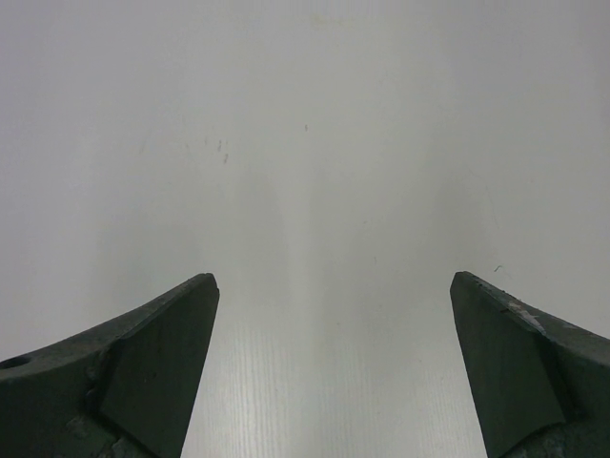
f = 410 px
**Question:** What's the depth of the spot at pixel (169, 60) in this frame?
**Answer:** 47.0 centimetres

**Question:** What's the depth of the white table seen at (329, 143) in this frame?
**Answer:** 43.7 centimetres

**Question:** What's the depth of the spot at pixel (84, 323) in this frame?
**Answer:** 39.9 centimetres

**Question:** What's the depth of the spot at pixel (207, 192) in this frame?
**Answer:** 42.8 centimetres

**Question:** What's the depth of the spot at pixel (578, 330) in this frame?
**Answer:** 8.7 centimetres

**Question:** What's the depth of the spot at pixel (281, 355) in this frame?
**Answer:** 38.4 centimetres

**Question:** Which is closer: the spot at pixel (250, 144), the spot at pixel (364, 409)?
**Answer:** the spot at pixel (364, 409)

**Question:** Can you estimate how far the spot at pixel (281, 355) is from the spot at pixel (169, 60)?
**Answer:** 34.1 centimetres

